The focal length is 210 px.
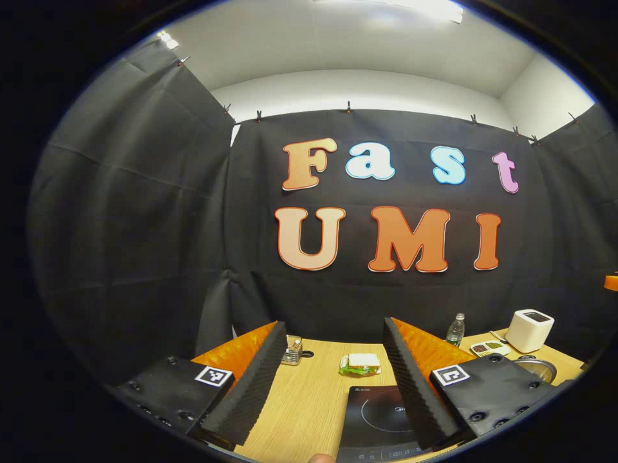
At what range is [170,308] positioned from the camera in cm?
62.8

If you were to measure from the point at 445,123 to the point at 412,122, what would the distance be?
21.4 cm

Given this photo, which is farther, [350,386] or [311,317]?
[311,317]

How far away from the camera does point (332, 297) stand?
34.59 inches

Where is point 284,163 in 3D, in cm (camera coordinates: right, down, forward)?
(-13.8, -42.3, 106.2)

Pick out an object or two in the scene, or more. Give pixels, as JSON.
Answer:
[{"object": "black induction cooktop", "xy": [380, 418]}, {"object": "wooden table", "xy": [306, 399]}]

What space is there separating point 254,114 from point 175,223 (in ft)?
3.26

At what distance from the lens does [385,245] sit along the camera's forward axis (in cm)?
84.6

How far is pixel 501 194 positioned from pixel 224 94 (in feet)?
6.47

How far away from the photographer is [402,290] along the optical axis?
0.80m

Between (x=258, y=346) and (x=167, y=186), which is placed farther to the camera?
(x=167, y=186)

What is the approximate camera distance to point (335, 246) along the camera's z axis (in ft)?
2.99

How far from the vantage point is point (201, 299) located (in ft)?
2.71

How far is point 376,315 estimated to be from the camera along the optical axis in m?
0.81

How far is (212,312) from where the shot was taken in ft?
2.85

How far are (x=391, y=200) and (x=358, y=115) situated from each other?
2.105ft

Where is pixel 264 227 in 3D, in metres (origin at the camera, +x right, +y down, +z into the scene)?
(-0.225, -0.021, 1.029)
